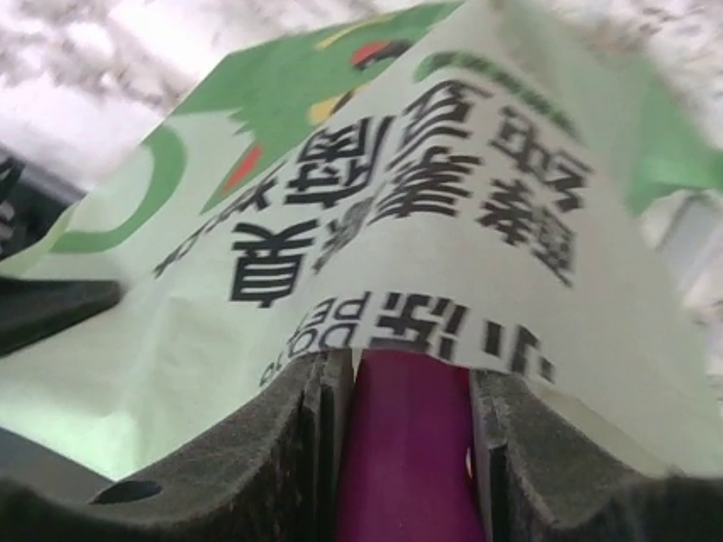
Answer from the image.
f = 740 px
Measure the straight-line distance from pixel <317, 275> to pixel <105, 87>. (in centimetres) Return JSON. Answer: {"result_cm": 37.5}
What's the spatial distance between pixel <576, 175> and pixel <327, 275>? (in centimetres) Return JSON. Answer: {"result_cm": 7.1}
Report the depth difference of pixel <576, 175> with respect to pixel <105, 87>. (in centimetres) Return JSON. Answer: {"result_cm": -30.7}
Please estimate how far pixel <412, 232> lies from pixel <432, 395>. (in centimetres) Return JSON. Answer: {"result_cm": 4.5}
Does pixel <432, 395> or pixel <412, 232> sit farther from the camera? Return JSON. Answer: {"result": "pixel <412, 232>"}
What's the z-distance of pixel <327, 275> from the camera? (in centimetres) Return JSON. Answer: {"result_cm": 16.3}
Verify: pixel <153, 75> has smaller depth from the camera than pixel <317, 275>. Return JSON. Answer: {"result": false}
